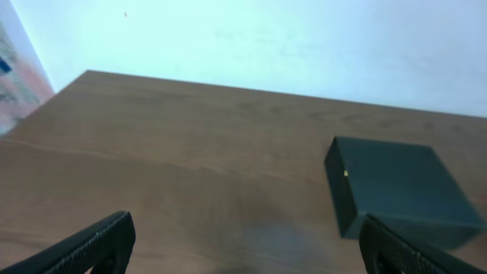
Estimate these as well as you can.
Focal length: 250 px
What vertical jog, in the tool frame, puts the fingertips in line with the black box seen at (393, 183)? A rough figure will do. The gripper should go 7 inches down.
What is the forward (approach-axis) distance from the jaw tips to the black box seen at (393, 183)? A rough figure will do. Close to 11 inches.
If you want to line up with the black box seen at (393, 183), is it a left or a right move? Looks like right.
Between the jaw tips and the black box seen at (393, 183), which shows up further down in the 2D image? In the 2D image, the jaw tips appear further down.
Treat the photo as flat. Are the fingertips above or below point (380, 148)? In the photo, the fingertips are below point (380, 148).
